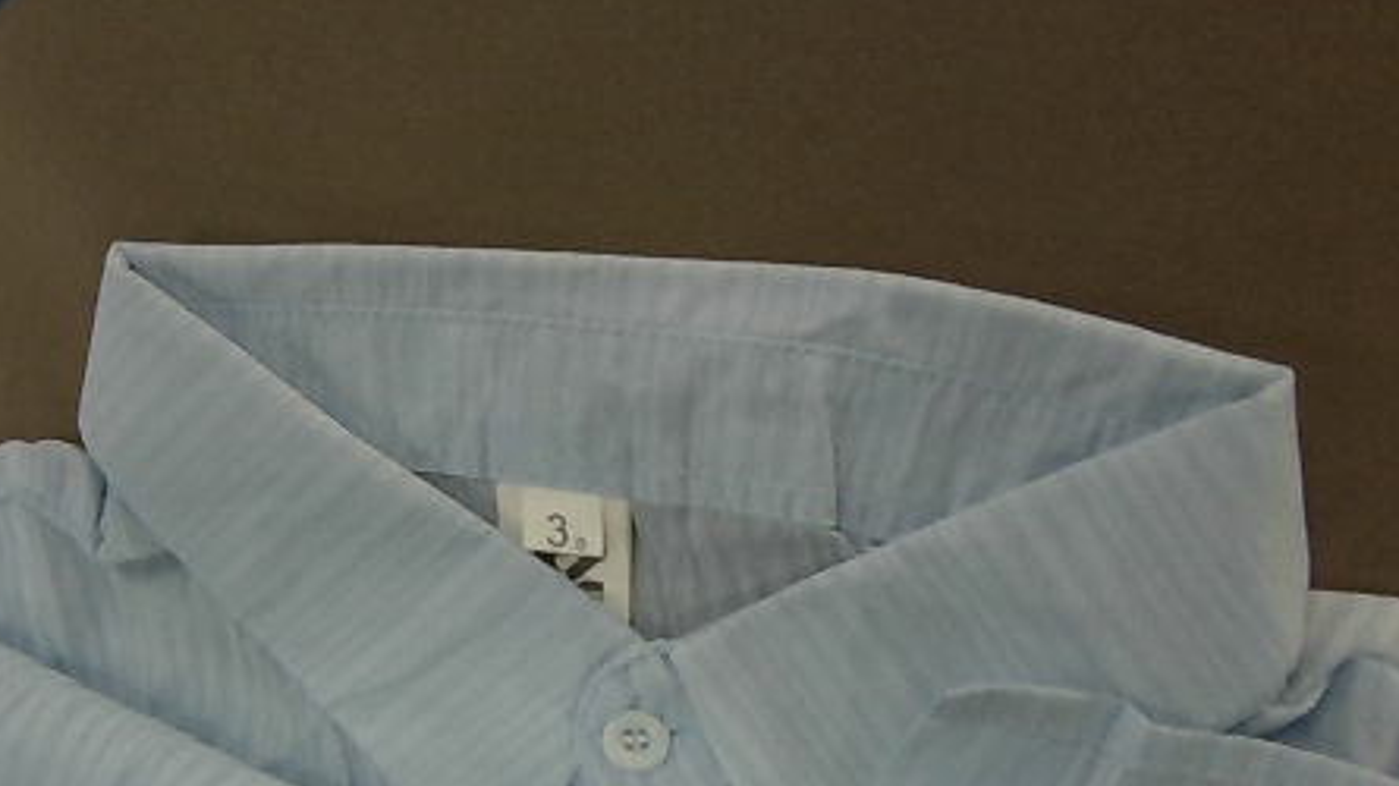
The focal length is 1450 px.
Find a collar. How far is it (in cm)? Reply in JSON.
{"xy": [1067, 488], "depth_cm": 22.5}
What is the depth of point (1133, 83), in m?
0.216
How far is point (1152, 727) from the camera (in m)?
0.230
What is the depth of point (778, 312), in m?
0.237
